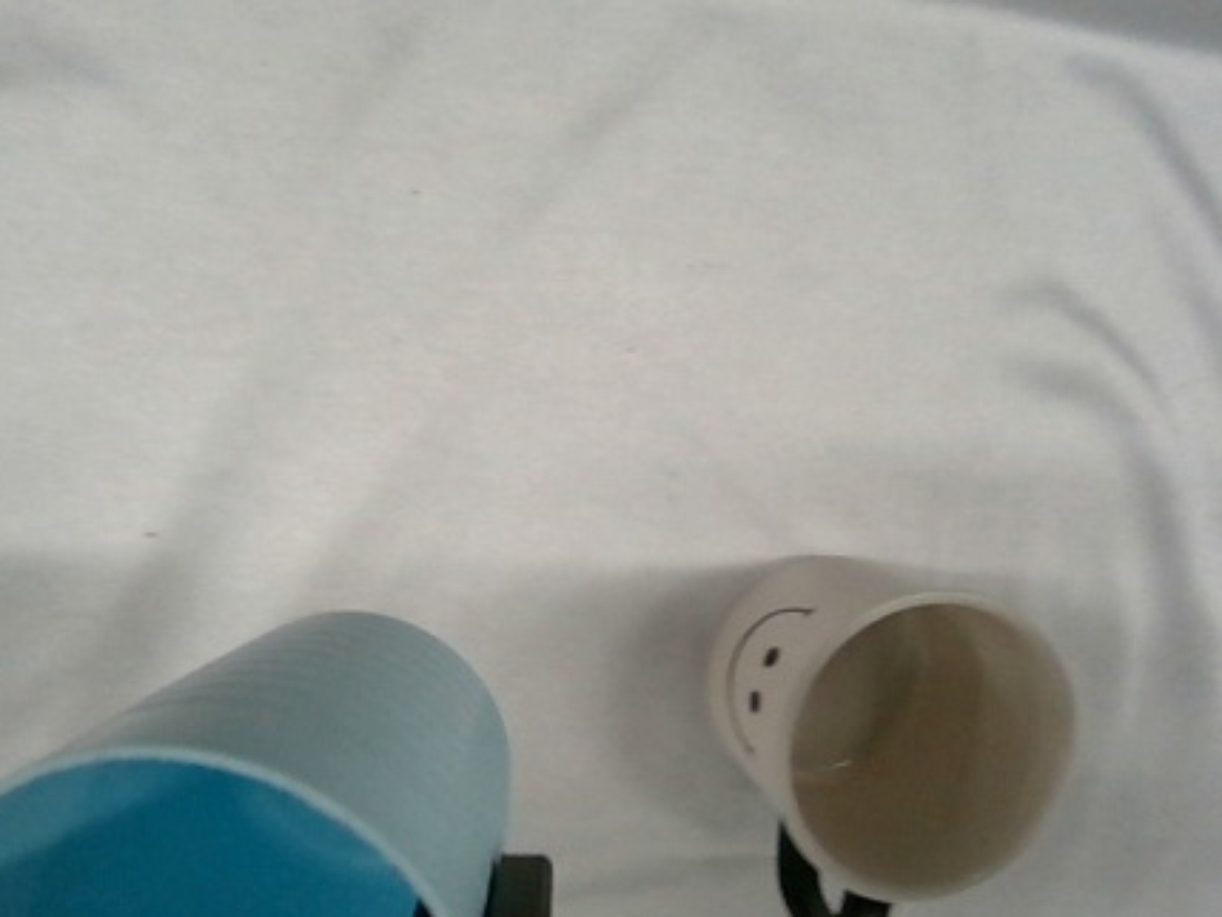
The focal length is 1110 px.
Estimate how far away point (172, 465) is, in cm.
35.9
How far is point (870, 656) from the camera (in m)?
0.400
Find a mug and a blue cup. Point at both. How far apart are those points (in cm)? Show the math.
Mug: at (907, 736), depth ≈ 39.5 cm
Blue cup: at (209, 864), depth ≈ 20.3 cm
Difference across the image ≈ 19.0 cm
Depth difference = 39.5 - 20.3 = 19.2 cm
Straight-line distance = √(difference across the image² + depth difference²) = √(19.0² + 19.2²) = 27.0 cm
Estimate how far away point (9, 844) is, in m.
0.159
